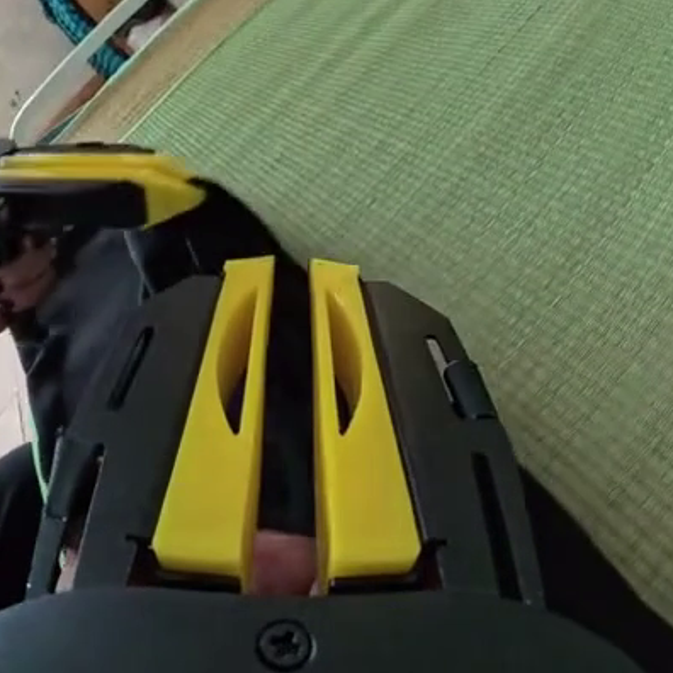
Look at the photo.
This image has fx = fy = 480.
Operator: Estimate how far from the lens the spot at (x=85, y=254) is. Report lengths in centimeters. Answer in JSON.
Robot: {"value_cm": 41.6}
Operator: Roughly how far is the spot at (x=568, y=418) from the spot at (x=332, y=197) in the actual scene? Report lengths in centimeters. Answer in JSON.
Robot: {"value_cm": 22.7}
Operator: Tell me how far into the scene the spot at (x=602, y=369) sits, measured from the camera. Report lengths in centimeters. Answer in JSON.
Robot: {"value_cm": 21.1}
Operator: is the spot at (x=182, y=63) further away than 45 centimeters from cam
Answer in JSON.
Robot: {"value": true}
